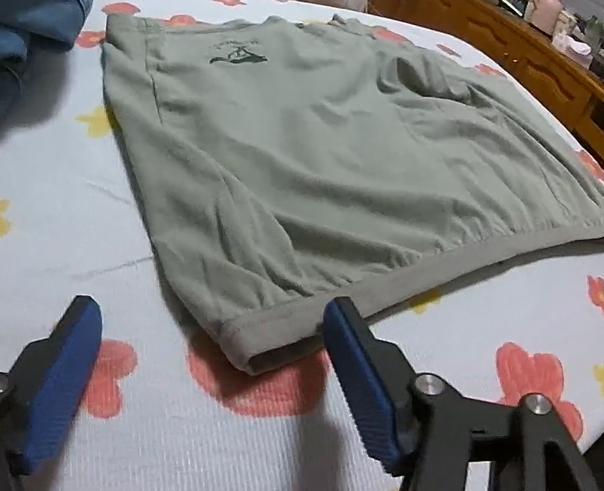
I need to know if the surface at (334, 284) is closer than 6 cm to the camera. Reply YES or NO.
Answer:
NO
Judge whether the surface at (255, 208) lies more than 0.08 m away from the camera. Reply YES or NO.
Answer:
YES
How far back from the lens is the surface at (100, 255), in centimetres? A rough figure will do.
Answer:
13 cm
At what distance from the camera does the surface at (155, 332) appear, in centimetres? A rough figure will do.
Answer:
12 cm
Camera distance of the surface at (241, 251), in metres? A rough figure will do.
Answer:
0.14 m
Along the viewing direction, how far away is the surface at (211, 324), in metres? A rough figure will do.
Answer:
0.12 m
